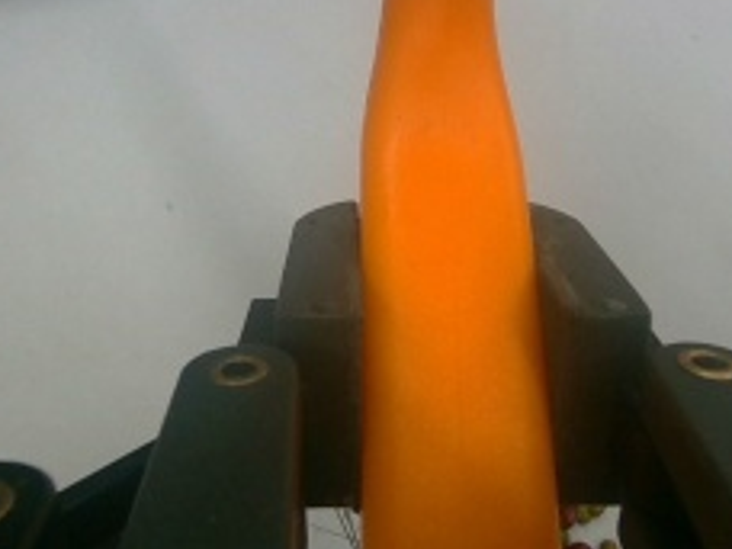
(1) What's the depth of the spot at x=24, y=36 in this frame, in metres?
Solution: 0.271 m
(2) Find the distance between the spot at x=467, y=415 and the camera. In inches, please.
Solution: 3.1 in
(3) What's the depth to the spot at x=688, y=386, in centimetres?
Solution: 6.8 cm
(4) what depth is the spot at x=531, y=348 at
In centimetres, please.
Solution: 8.2 cm
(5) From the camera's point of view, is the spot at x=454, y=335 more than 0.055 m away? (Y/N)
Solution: Y
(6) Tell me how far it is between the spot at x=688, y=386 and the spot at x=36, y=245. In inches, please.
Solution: 8.4 in
